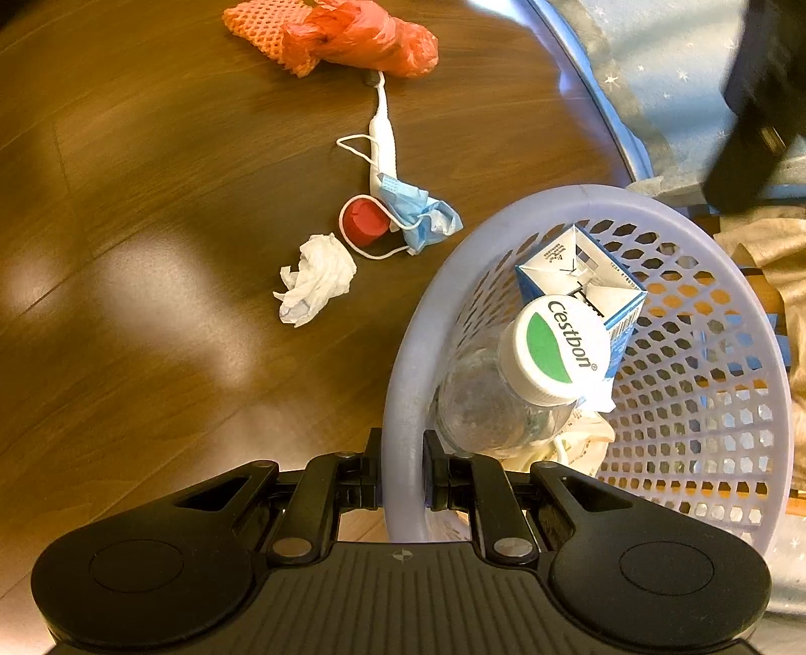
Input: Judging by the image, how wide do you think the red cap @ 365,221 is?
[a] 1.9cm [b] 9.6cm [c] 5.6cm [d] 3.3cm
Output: [d] 3.3cm
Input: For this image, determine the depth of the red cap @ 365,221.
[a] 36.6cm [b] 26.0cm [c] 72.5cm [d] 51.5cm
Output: [b] 26.0cm
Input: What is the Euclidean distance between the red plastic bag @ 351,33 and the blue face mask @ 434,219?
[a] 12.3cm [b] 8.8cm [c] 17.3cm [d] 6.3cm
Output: [c] 17.3cm
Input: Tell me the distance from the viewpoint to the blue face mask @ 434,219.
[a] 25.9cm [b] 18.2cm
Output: [a] 25.9cm
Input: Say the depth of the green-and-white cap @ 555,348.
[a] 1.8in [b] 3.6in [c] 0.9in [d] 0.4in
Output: [b] 3.6in
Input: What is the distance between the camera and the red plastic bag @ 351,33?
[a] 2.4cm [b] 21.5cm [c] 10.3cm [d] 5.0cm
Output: [b] 21.5cm
